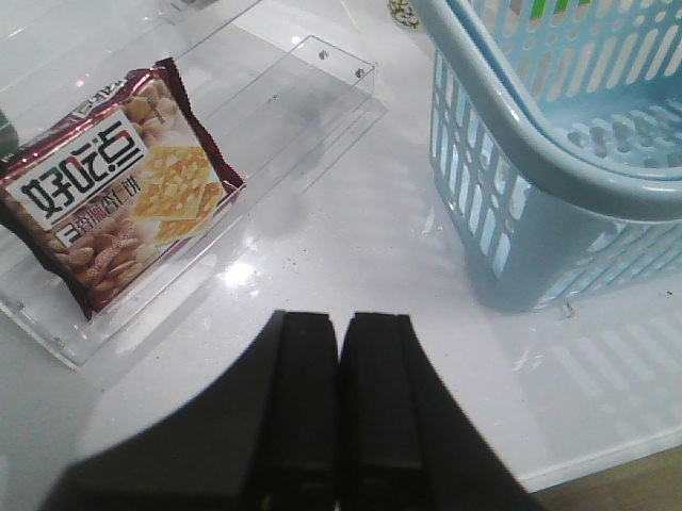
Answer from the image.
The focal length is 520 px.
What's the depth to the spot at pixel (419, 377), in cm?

9.0

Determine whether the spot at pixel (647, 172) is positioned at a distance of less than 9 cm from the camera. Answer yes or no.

no

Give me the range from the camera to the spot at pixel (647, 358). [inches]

14.0

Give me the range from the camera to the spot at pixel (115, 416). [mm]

340

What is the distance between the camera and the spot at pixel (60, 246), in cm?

32.0

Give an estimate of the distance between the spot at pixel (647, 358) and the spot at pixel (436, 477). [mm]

352

